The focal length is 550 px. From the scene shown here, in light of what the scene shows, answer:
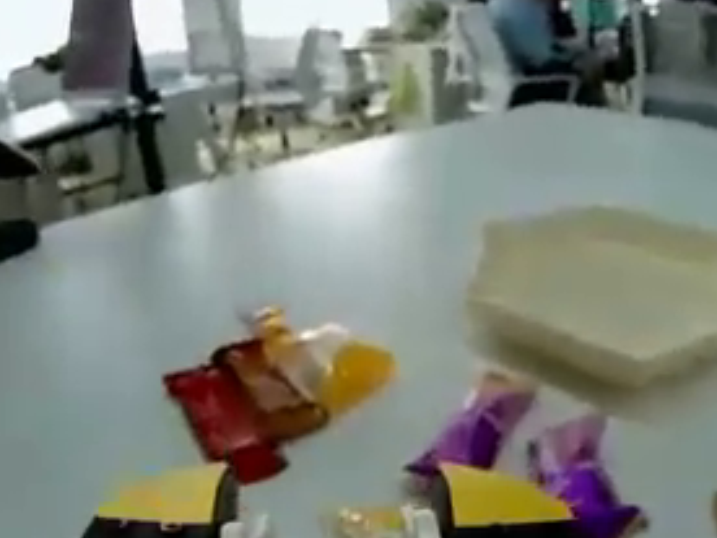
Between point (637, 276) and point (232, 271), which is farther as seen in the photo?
point (232, 271)

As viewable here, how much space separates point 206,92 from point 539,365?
212.8cm

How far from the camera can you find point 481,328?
0.346 meters

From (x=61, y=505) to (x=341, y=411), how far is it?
0.496ft

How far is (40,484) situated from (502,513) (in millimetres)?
241

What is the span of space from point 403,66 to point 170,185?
7.759ft

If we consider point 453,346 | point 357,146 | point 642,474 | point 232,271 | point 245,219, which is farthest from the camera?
point 357,146

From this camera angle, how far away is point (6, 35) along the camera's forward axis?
3.365 m

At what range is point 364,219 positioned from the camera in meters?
0.544

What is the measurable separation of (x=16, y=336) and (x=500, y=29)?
235.8cm

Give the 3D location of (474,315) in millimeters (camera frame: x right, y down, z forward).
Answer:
(77, 32, 361)

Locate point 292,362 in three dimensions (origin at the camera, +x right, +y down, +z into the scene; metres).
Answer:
(-0.037, 0.053, 0.308)

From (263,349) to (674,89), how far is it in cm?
195.6

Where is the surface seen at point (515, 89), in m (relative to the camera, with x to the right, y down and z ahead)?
(0.674, -0.749, 2.186)

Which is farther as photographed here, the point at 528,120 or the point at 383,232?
the point at 528,120

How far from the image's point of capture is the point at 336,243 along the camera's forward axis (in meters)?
0.494

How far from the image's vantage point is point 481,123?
942mm

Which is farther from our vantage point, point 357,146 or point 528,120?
point 528,120

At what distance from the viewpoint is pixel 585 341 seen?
10.44 inches

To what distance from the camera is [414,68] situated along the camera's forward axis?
3900 millimetres

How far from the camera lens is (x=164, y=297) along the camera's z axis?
0.415 m

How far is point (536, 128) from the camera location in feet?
2.862

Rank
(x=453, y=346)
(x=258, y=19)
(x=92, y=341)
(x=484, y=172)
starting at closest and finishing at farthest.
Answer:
(x=453, y=346)
(x=92, y=341)
(x=484, y=172)
(x=258, y=19)
